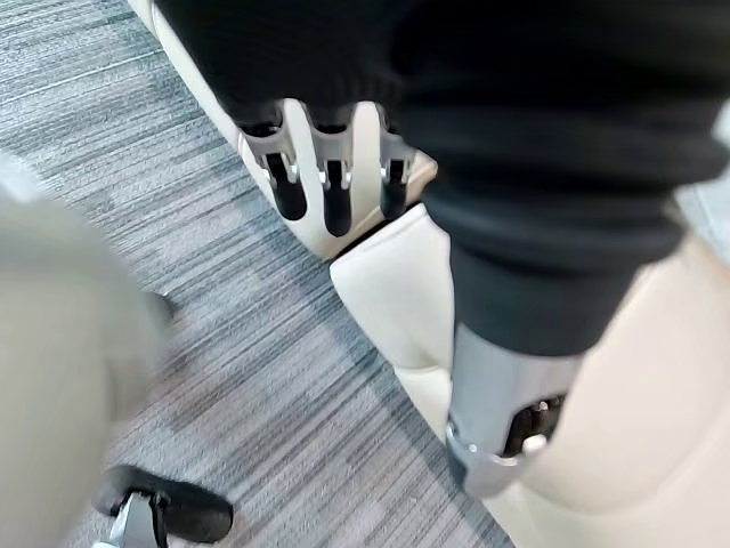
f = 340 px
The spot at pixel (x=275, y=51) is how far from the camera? ~0.060 meters
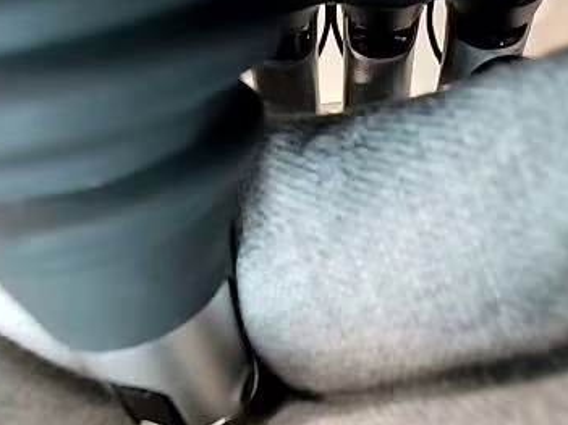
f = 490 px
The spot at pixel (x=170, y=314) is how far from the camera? ~0.072 meters
